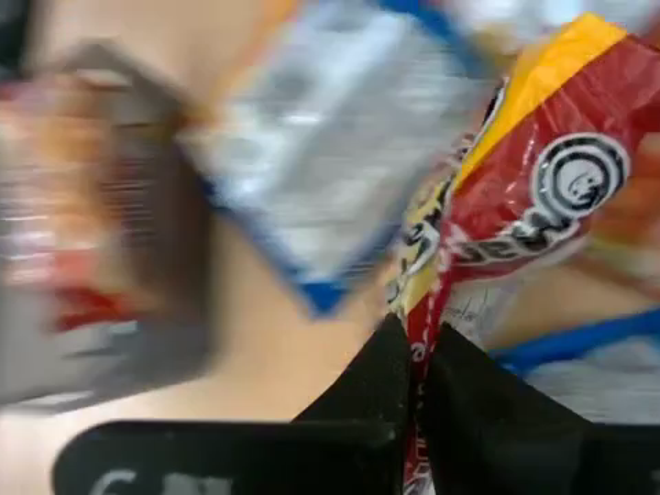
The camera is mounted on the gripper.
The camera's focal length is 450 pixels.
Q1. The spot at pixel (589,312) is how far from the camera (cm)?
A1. 17.1 centimetres.

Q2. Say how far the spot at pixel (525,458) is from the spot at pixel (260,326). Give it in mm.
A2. 236 millimetres.

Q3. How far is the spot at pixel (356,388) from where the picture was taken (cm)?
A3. 6.7 centimetres.

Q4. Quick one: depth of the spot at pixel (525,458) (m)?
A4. 0.044 metres.

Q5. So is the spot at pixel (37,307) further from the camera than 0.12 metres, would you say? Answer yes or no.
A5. Yes.

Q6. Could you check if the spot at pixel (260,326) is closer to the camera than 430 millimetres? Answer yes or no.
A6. Yes.

